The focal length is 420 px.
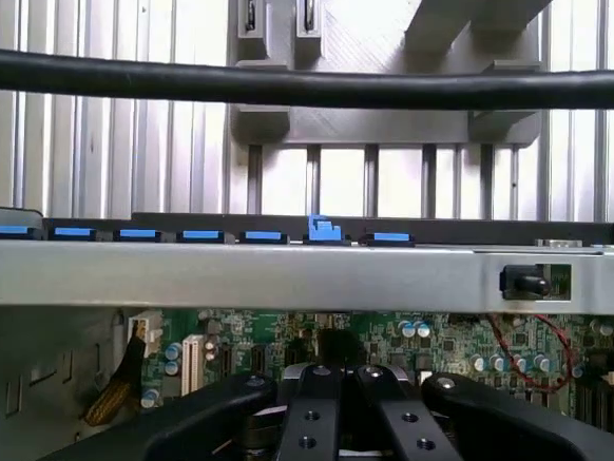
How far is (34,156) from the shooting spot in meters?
0.28

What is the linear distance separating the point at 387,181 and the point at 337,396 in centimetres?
20.1

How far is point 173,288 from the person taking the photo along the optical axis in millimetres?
107

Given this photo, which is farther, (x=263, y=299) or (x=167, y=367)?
(x=167, y=367)

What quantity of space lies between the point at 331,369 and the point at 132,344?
0.445ft

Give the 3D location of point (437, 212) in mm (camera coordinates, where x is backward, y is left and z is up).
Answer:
(-281, -88, 12)

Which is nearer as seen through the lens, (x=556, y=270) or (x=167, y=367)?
(x=556, y=270)

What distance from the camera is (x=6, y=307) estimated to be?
14.9 cm

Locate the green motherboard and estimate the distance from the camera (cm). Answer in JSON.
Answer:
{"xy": [455, 341], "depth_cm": 26.0}

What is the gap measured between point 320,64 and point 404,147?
0.08m

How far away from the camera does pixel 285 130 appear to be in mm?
273

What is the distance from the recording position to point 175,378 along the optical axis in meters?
0.25

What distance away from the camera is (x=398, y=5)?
27.8 cm

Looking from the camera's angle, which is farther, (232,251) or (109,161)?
(109,161)

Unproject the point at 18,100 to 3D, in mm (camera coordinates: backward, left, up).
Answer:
(-277, 194, 87)

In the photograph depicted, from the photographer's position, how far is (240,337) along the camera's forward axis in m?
0.26

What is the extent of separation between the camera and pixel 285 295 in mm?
108

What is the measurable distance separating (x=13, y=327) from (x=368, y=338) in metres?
0.19
